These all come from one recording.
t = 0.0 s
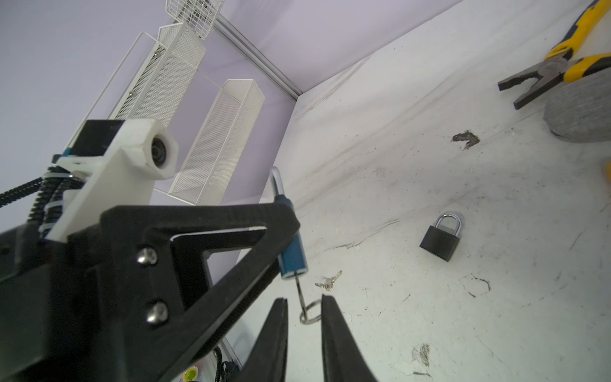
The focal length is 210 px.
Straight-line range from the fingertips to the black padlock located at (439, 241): 8.7 inches.
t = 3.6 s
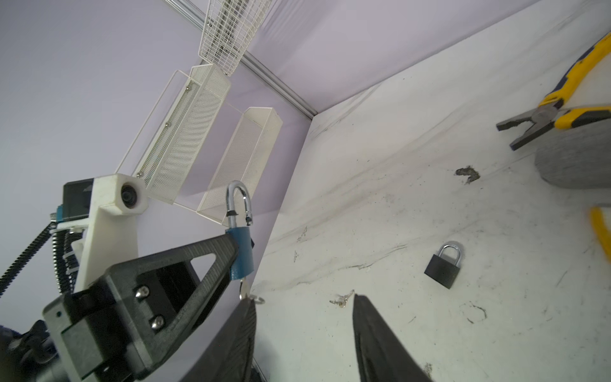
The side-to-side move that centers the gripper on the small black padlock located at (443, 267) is 7.2 inches to the right.
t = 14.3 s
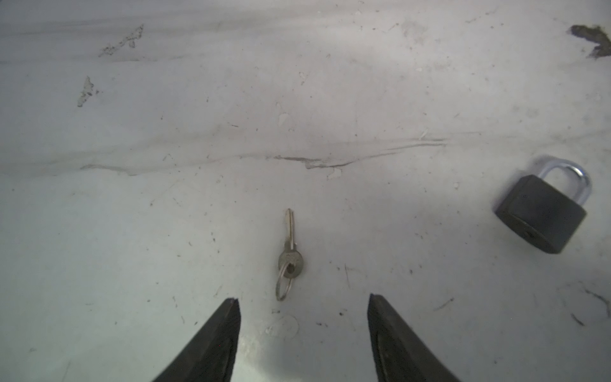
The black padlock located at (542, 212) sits 5.5 inches from the gripper's fingertips.
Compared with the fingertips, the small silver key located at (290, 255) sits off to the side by 0.2 inches to the left.
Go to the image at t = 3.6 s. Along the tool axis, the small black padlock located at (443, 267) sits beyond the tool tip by 5.4 inches.
